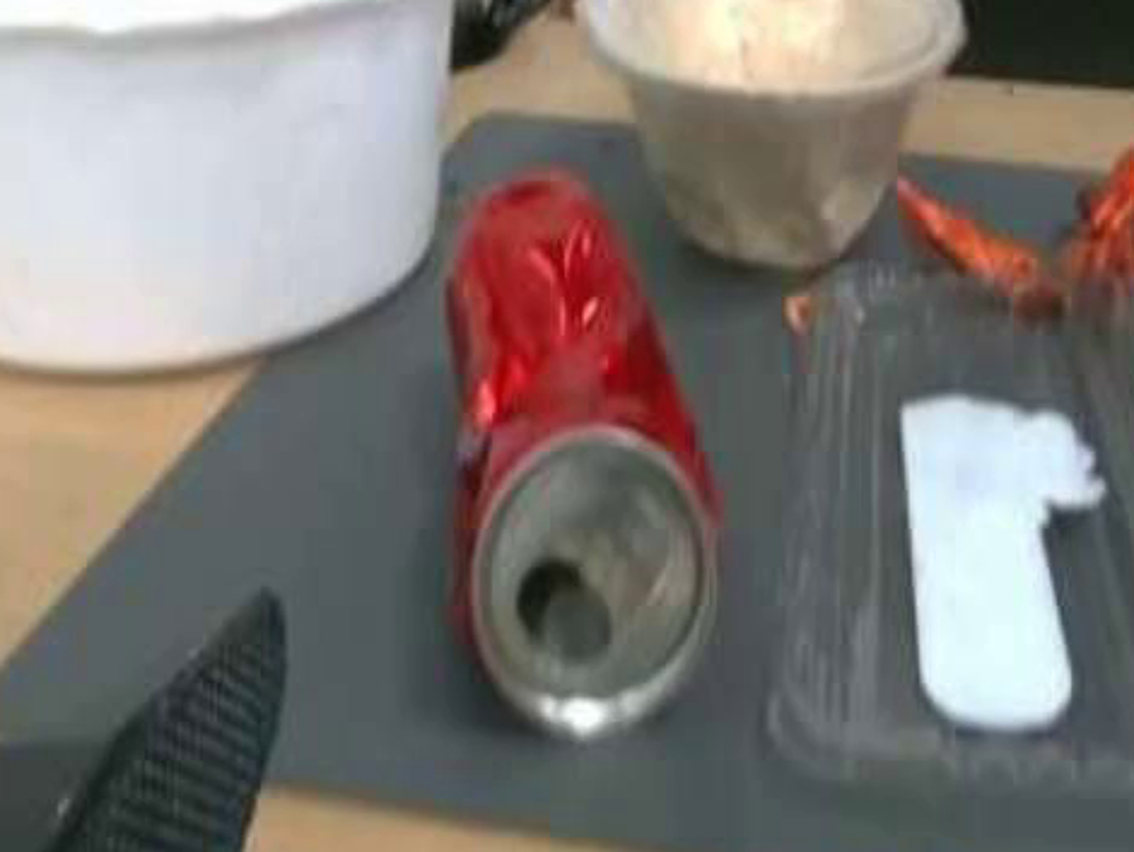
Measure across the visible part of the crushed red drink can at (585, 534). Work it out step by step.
Real span ≈ 13.8 cm
Edges: (576, 174), (591, 733)
Span in the image = sqrt((591 - 576)^2 + (733 - 174)^2) = 559 px
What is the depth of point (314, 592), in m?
0.301
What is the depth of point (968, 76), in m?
0.685
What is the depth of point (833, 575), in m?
0.296
